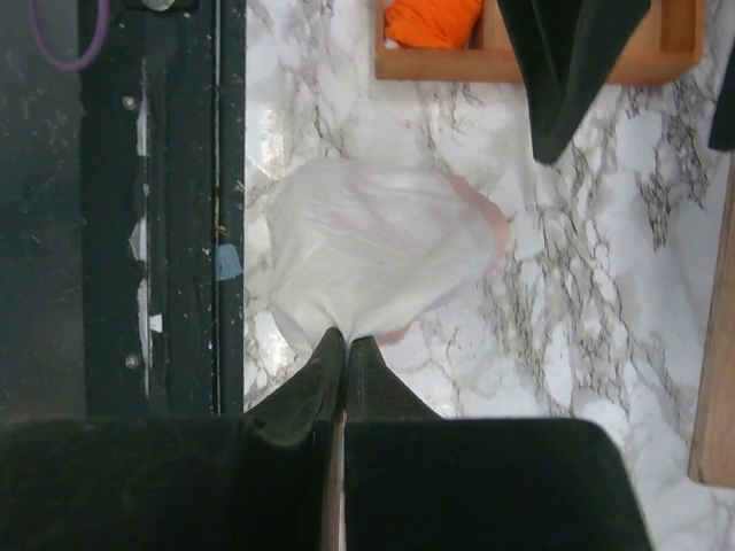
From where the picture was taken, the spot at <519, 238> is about 40.9 centimeters away.
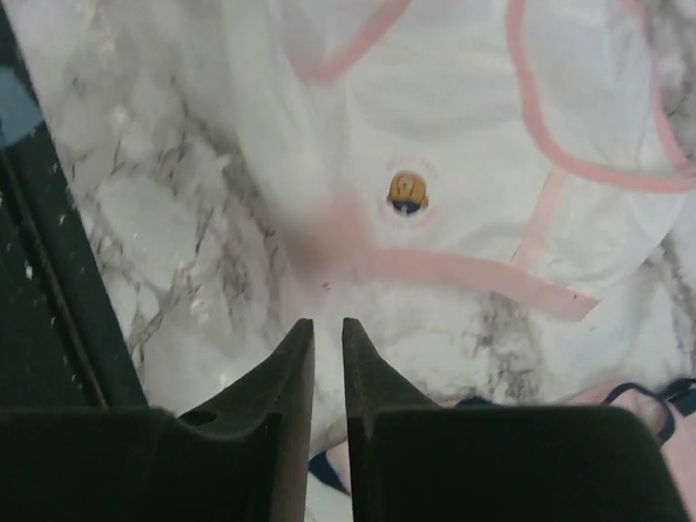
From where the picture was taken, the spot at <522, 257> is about 25.8 centimeters away.
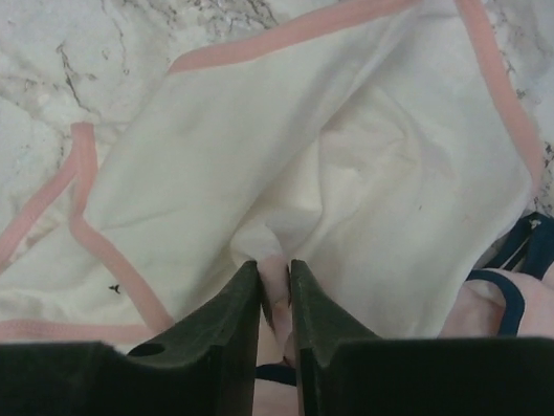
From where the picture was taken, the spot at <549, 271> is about 17.4 centimeters away.
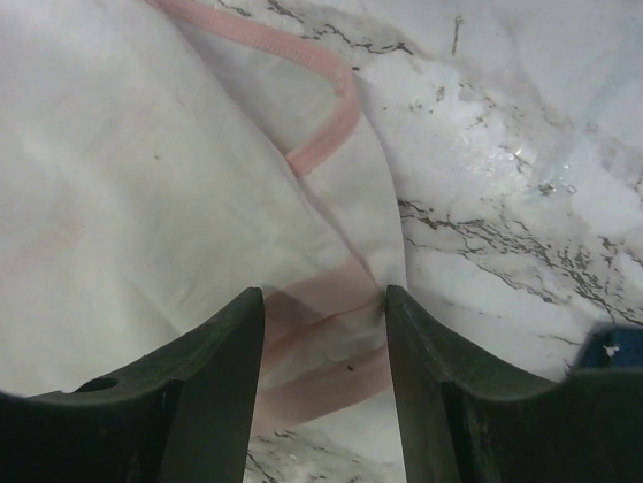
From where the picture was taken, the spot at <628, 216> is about 14.1 centimeters away.
